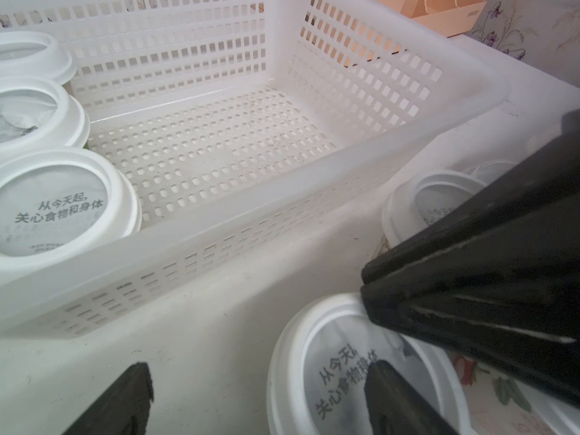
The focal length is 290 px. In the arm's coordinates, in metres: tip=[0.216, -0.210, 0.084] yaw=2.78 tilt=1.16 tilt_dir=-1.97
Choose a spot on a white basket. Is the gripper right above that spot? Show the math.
White basket: at (249, 77)
Going straight down, the gripper lands at: (249, 410)
Error right in the picture ≈ -0.007 m
Error up in the picture ≈ 0.300 m
Picture right, in the arm's axes = (cos(yaw), sin(yaw)) = (cos(2.78), sin(2.78)) = (-0.935, 0.354)
Picture up, in the arm's axes = (-sin(yaw), cos(yaw)) = (-0.354, -0.935)
Move = error right * picture right + error up * picture up = -0.007 * (-0.935, 0.354) + 0.300 * (-0.354, -0.935) = (-0.100, -0.283) m
Goal = tip + move = (0.216, -0.210) + (-0.100, -0.283) = (0.116, -0.493) m
Distance to move = sqrt((-0.100)^2 + (-0.283)^2) = 0.300 m
Lined up (within 0.02 m)? 0.300 >= 0.02, so no
